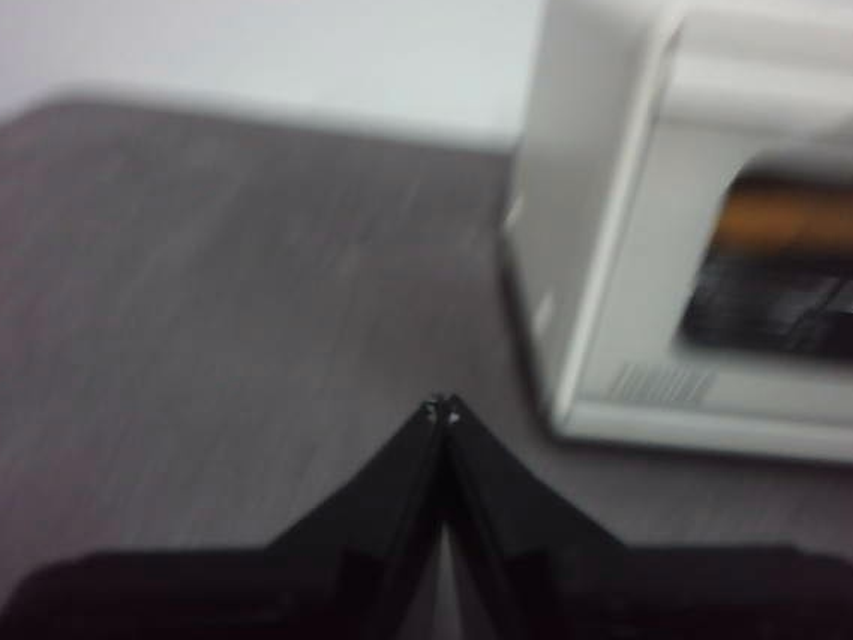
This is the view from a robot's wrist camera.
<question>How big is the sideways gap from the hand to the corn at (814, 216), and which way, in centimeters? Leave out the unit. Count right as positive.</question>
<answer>12.7</answer>
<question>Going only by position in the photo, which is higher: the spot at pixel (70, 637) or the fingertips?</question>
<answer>the fingertips</answer>
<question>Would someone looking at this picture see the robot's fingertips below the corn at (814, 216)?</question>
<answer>yes</answer>
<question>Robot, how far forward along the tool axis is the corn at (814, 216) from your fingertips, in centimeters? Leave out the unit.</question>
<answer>12.4</answer>
